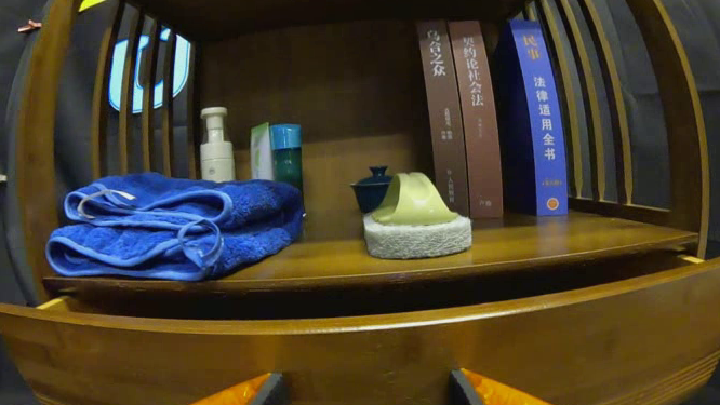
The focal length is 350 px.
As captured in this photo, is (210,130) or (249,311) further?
(210,130)

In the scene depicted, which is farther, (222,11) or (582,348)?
(222,11)

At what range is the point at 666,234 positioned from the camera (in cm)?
20.0

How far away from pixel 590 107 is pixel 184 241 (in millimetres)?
420

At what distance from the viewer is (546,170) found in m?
0.354

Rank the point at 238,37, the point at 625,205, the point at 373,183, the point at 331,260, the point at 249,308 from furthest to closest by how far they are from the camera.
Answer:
the point at 238,37 → the point at 373,183 → the point at 625,205 → the point at 331,260 → the point at 249,308

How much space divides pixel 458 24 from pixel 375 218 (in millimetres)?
300

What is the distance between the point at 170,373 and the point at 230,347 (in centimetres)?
4.2

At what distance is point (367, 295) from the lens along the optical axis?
7.46 inches

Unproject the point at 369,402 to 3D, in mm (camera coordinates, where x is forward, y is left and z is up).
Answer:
(132, -4, -100)

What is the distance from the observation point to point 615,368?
0.130 m

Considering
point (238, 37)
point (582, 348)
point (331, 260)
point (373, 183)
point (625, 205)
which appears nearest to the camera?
point (582, 348)

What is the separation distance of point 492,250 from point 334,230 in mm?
184

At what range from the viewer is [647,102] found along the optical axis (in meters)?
0.631

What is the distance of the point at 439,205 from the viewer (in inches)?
9.06

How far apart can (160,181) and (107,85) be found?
0.148 metres

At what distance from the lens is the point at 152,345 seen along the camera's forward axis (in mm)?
133

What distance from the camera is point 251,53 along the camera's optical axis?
526 millimetres

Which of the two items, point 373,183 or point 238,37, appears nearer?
point 373,183

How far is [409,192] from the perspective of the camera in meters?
0.240

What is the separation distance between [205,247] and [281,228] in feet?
0.362

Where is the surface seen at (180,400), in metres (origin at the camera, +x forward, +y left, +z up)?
(0.133, 0.092, -0.110)

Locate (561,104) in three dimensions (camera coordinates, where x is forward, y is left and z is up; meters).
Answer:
(0.388, -0.256, 0.152)
